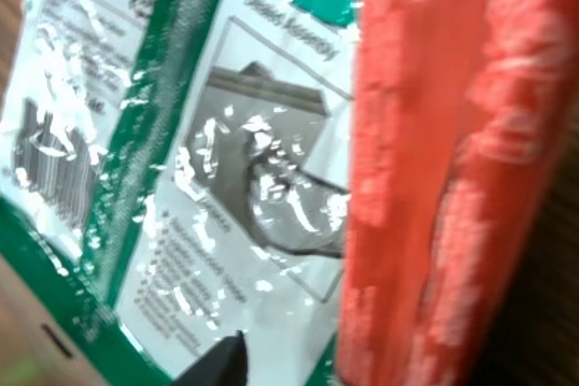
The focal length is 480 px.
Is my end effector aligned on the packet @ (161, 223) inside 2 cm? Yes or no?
No.
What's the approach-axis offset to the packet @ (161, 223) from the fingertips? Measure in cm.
3.4 cm more.
